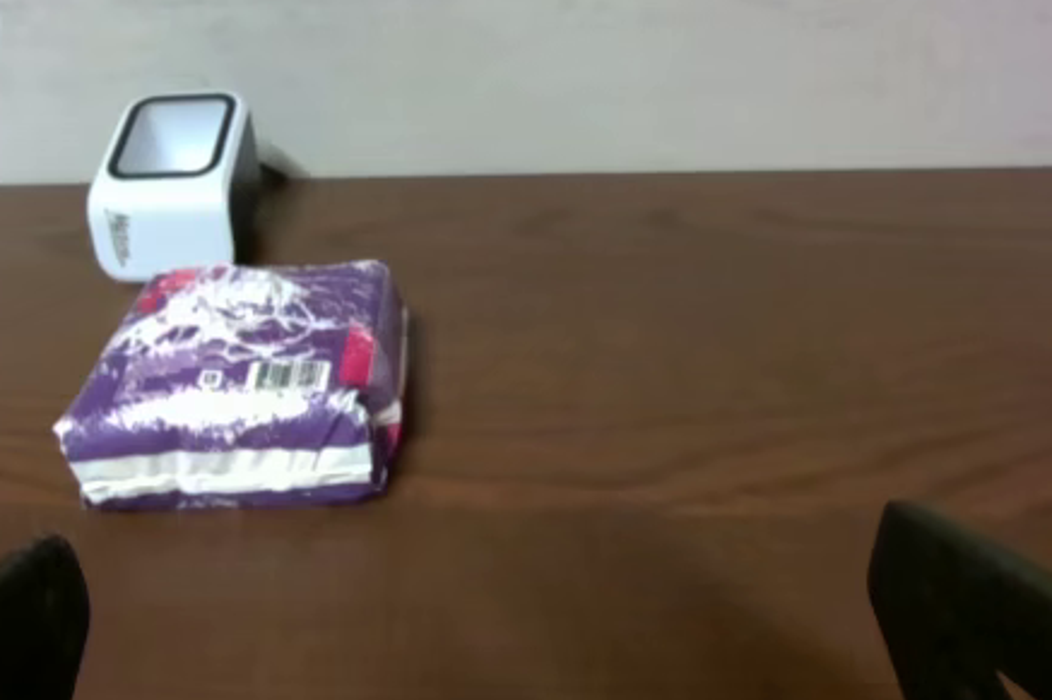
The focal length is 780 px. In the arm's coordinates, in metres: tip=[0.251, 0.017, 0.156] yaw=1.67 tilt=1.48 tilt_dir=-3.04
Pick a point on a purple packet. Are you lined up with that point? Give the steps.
Purple packet: pixel (237, 405)
Spot straight below the gripper: below the picture
Offset right in the picture ≈ -0.091 m
Offset up in the picture ≈ 0.177 m
Picture right, in the arm's axes = (cos(yaw), sin(yaw)) = (cos(1.67), sin(1.67)) = (-0.099, 0.995)
Picture up, in the arm's axes = (-sin(yaw), cos(yaw)) = (-0.995, -0.099)
Move = offset right * picture right + offset up * picture up = -0.091 * (-0.099, 0.995) + 0.177 * (-0.995, -0.099) = (-0.167, -0.108) m
New position = tip + move = (0.251, 0.017) + (-0.167, -0.108) = (0.084, -0.091) m
Length of the move = sqrt((-0.167)^2 + (-0.108)^2) = 0.199 m
Lined up (within 0.02 m)? 0.199 >= 0.02, so no
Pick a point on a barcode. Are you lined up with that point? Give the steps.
Barcode: pixel (302, 371)
Spot straight below the gripper: below the picture
Offset right in the picture ≈ -0.067 m
Offset up in the picture ≈ 0.192 m
Picture right, in the arm's axes = (cos(yaw), sin(yaw)) = (cos(1.67), sin(1.67)) = (-0.099, 0.995)
Picture up, in the arm's axes = (-sin(yaw), cos(yaw)) = (-0.995, -0.099)
Move = offset right * picture right + offset up * picture up = -0.067 * (-0.099, 0.995) + 0.192 * (-0.995, -0.099) = (-0.184, -0.086) m
New position = tip + move = (0.251, 0.017) + (-0.184, -0.086) = (0.067, -0.069) m
Length of the move = sqrt((-0.184)^2 + (-0.086)^2) = 0.203 m
Lined up (within 0.02 m)? 0.203 >= 0.02, so no
